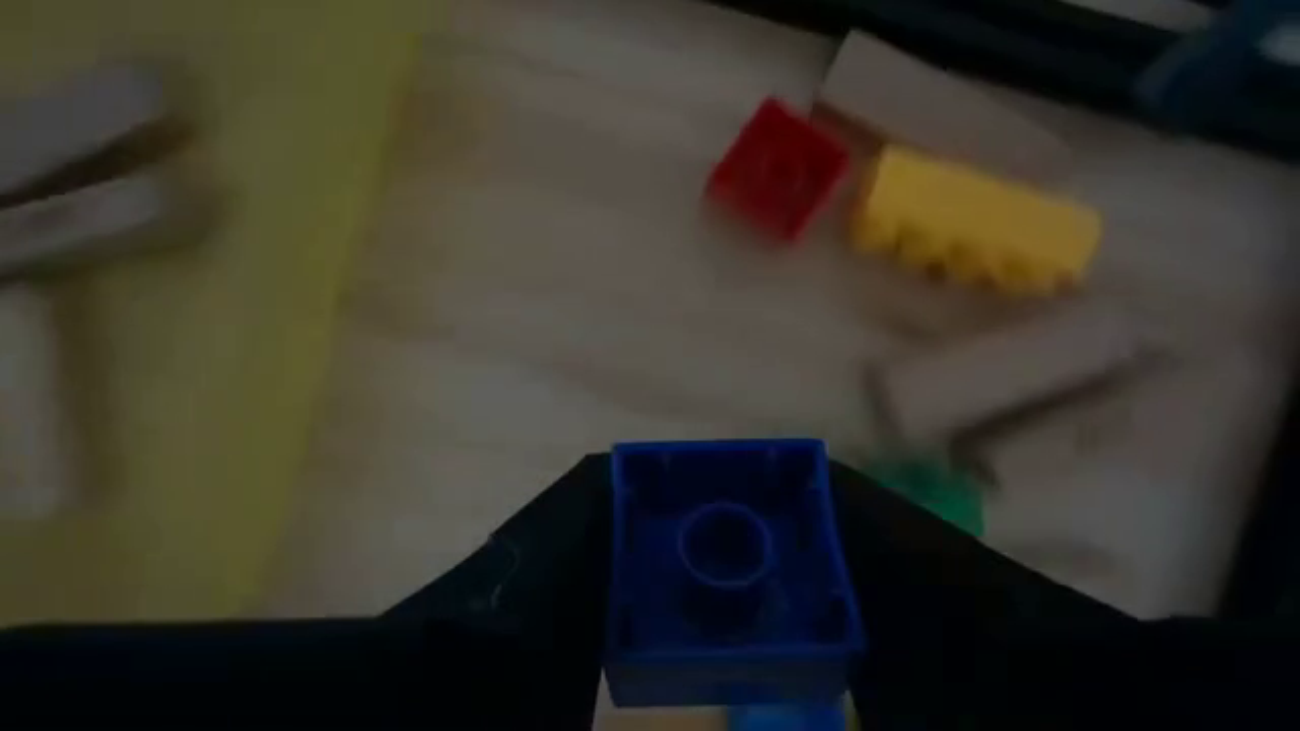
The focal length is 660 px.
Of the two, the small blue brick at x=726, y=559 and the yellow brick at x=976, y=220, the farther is the yellow brick.
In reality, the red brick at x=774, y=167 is 3.2 cm wide.
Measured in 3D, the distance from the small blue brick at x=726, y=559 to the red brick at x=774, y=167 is 13.8 cm.
